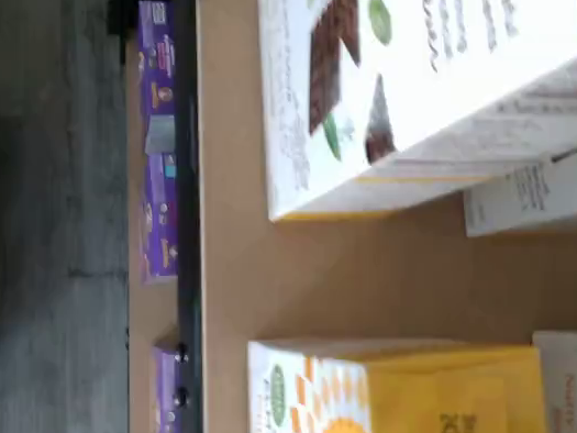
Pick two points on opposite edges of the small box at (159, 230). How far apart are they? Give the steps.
Physical size ~ 14.1 cm
Opposite edges: (159, 154), (159, 280)
Size in the image = 280 - 154 = 126 px
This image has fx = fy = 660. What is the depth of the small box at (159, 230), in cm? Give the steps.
Depth = focal length * physical size / size in the image = 660 * 14.1 / 126 = 73.9 cm
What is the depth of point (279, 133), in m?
0.264
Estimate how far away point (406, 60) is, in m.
0.156
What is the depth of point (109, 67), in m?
1.037
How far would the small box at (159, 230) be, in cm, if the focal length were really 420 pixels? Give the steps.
Depth = focal length * physical size / size in the image = 420 * 14.1 / 126 = 47.0 cm
